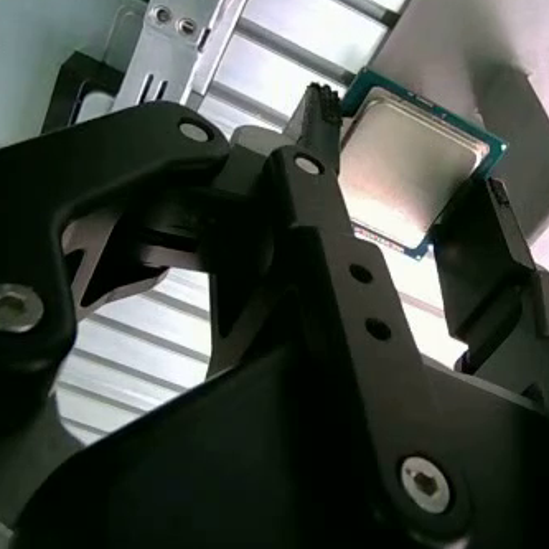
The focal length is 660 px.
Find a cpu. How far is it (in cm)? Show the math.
Pixel: (416, 185)
Endpoints: (368, 229), (434, 106)
Size in pixels = √((434 − 368)² + (229 − 106)²) = 140 px
Real size ≈ 3.2 cm
Depth = focal length × real size / size in pixels = 660 × 3.2 / 140 = 15.1 cm
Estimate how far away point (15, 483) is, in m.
0.062
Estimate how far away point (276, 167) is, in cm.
11.2
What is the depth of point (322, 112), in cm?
14.3
